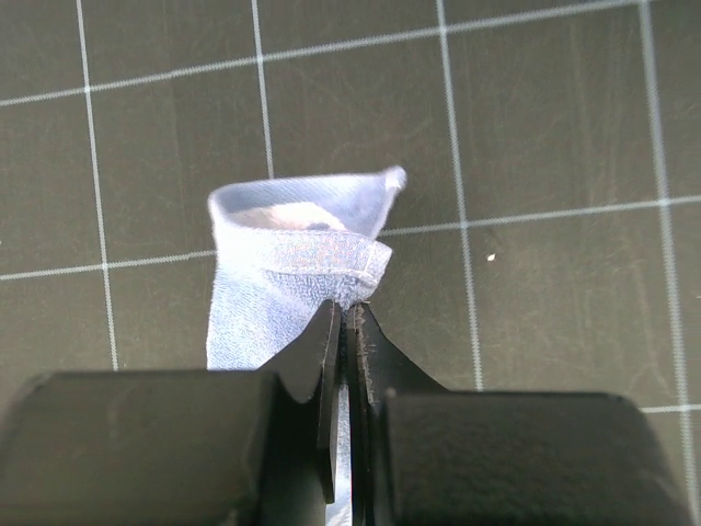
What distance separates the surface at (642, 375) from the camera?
22.4 centimeters

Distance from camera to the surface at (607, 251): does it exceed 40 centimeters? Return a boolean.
False

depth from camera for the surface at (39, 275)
26.1 centimeters

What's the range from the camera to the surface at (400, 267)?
23.8 centimeters

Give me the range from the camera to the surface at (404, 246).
23.7 centimeters

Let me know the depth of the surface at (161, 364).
25.3 centimeters

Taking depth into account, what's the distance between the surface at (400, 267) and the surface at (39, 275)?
22.0 centimeters

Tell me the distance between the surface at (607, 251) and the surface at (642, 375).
6.8 centimeters

